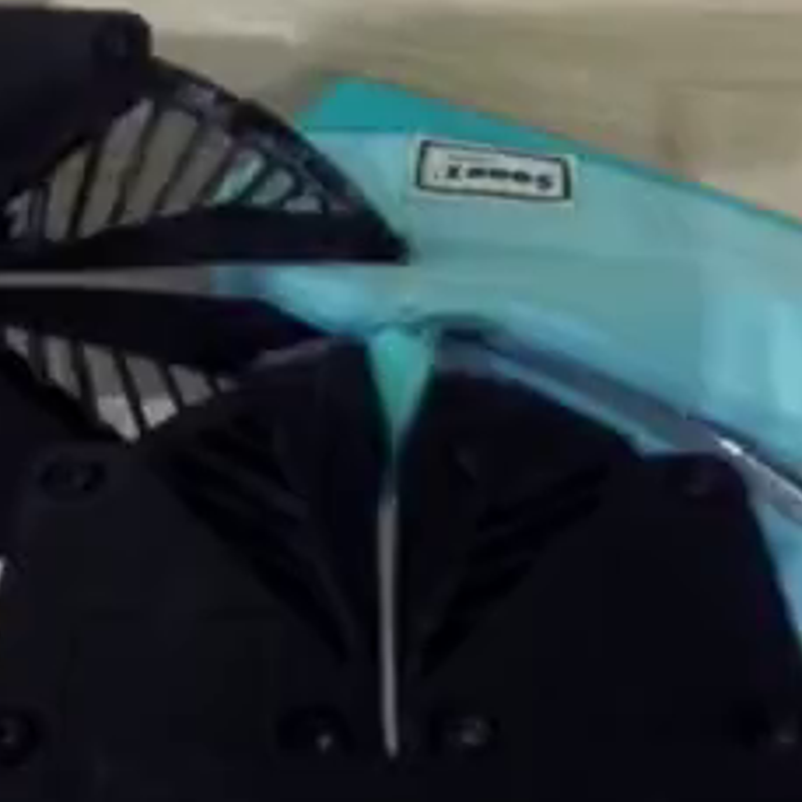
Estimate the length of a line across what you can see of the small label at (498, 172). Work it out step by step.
True span ≈ 3.1 cm
Edges: (414, 165), (571, 179)
Apparent span = sqrt((571 - 414)^2 + (179 - 165)^2) = 158 px
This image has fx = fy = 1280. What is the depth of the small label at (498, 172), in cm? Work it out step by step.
Distance from the camera = focal length * true span / apparent span = 1280 * 3.1 / 158 = 25.1 cm
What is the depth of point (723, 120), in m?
0.32
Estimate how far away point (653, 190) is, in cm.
25.4
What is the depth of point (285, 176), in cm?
21.7
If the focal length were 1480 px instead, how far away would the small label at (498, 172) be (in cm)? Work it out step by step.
Distance from the camera = focal length * true span / apparent span = 1480 * 3.1 / 158 = 29.0 cm
